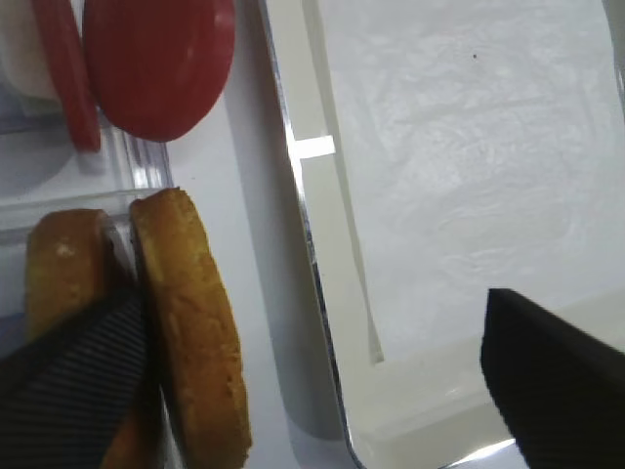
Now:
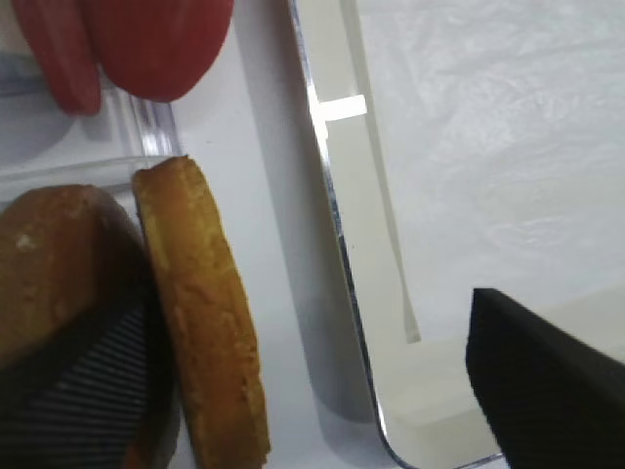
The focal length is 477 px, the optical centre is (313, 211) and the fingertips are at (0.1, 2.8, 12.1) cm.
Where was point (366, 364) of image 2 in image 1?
[336, 381]
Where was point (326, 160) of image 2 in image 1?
[302, 195]
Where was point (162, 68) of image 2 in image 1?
[164, 111]
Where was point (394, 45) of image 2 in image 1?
[359, 97]
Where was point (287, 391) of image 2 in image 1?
[261, 410]
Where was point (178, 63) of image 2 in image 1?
[179, 107]
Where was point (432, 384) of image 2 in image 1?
[395, 401]
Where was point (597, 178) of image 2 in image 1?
[532, 215]
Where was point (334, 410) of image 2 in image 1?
[304, 429]
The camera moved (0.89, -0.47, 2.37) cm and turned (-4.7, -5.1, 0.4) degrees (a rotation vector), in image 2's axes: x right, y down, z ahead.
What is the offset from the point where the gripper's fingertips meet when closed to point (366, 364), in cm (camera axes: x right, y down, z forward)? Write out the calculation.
Same point in image 1: (336, 381)
Lens distortion: small
Corrected for the turn = (336, 381) rotated by (4.7, 5.1, -0.4) degrees = (379, 339)
Parallax in y = 339 − 364 = -25 px
Pixels from centre = 339 − 211 = 128 px
Depth = (focal length × move down − pixels from centre × move ahead) / parallax = (477 × (-0.47) − 128 × 2.37) / (-25) = (-224.19 − 303.36) / (-25) = -527.55 / (-25) = 21.1 cm
Right of the camera = (x − centre x) × depth / focal length = (366 − 313) × 21.1 / 477 = 2.3 cm
Down from the camera = (y − centre y) × depth / focal length = (364 − 211) × 21.1 / 477 = 6.8 cm
From the fingertips = (right, down, depth) − fingertips = (2.3, 6.8, 21.1) − (0.1, 2.8, 12.1) = (2.2, 4.0, 9.0) cm
If I closed now, would that point be between the fingertips? no
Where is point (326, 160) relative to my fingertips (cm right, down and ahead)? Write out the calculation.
Same point in image 1: (302, 195)
Lens distortion: small
Corrected for the turn = (302, 195) rotated by (4.7, 5.1, -0.4) degrees = (344, 155)
Parallax in x = 344 − 326 = 18 px
Pixels from centre = 344 − 313 = 31 px
Depth = (focal length × move right − pixels from centre × move ahead) / parallax = (477 × 0.89 − 31 × 2.37) / 18 = (424.53 − 73.47) / 18 = 351.06 / 18 = 19.5 cm
Right of the camera = (x − centre x) × depth / focal length = (326 − 313) × 19.5 / 477 = 0.5 cm
Down from the camera = (y − centre y) × depth / focal length = (160 − 211) × 19.5 / 477 = -2.1 cm
From the fingertips = (right, down, depth) − fingertips = (0.5, -2.1, 19.5) − (0.1, 2.8, 12.1) = (0.4, -4.9, 7.4) cm
If I closed now, would that point be between the fingertips? no
